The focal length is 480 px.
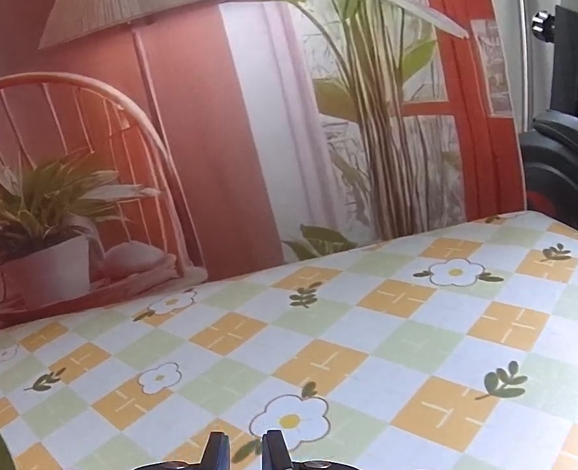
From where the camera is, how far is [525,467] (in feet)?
0.770

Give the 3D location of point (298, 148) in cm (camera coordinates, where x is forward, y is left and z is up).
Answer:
(64.4, -1.4, 11.5)

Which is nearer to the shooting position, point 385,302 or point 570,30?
point 385,302

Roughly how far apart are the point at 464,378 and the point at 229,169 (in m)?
0.422

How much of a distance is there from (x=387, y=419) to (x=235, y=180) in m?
0.420

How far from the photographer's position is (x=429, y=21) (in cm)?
60.9

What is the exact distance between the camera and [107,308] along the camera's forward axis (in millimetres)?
553

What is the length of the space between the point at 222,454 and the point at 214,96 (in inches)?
21.57

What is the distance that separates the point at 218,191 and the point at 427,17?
15.00 inches

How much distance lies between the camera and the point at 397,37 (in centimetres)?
60.9

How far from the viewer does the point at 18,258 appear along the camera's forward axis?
0.613 metres

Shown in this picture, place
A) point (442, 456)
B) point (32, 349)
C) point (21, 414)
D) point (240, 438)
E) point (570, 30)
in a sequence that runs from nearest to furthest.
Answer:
point (442, 456) < point (240, 438) < point (21, 414) < point (32, 349) < point (570, 30)

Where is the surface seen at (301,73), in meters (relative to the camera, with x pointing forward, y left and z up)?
(0.611, -0.020, 0.212)

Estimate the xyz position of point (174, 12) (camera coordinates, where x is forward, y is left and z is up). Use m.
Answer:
(0.545, 0.131, 0.281)

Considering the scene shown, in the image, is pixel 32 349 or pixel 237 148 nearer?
pixel 32 349

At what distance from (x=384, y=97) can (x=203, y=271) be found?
1.151 ft

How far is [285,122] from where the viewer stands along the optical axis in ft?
2.065

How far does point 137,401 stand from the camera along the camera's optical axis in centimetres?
36.7

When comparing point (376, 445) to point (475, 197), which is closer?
point (376, 445)

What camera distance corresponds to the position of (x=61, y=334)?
0.510m

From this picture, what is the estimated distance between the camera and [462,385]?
1.020 ft

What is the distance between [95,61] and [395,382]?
495 mm

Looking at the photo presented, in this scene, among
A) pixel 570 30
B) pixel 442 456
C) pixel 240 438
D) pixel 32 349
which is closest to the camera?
pixel 442 456
